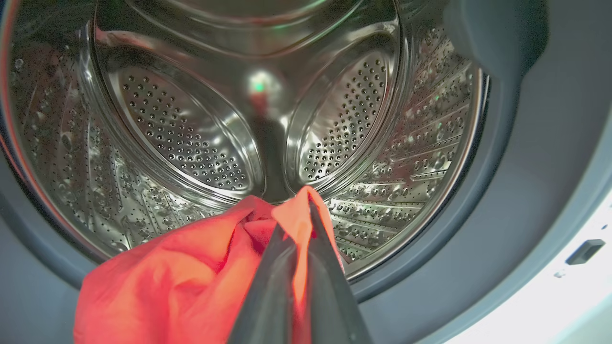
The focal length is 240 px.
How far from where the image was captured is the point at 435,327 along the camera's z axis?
0.535ft

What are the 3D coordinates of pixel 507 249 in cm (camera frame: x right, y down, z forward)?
(12.2, 5.0, 13.6)

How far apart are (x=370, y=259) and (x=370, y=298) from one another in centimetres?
3.7

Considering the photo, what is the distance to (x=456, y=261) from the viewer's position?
166mm

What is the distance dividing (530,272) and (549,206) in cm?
4.0

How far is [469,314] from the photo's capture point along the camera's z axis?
5.89 inches

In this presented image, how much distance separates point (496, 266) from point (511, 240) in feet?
0.067

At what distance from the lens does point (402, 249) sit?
0.694ft

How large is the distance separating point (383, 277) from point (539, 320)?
12.0cm

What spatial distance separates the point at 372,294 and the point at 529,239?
13.0 cm

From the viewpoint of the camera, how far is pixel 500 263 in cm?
13.9

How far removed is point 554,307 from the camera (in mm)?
161

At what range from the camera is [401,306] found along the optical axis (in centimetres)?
18.8

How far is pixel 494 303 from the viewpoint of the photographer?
14.0 centimetres

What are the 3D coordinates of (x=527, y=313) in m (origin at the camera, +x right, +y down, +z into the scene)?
(0.161, 0.106, 0.159)

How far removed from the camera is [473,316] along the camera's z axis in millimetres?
147

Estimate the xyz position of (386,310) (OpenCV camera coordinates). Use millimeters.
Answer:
(68, 121, 194)

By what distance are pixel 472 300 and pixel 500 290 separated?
0.021 m
